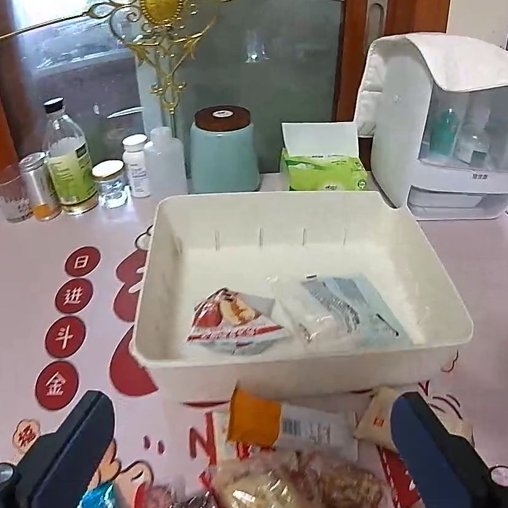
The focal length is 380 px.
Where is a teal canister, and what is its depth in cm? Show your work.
Pixel: (224, 148)
Edges: (190, 150), (254, 147)
Size in the image = √((254 - 190)² + (150 - 147)²) = 64 px
True size ≈ 9.7 cm
Depth = focal length · true size / size in the image = 380 · 9.7 / 64 = 57.6 cm
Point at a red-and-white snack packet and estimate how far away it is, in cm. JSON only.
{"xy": [235, 323], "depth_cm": 36.5}
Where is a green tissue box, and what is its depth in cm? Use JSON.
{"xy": [323, 166], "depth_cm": 55.7}
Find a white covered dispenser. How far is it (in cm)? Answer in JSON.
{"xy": [453, 148], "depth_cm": 47.8}
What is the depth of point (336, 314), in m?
0.381
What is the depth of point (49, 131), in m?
0.490
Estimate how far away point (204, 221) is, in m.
0.482
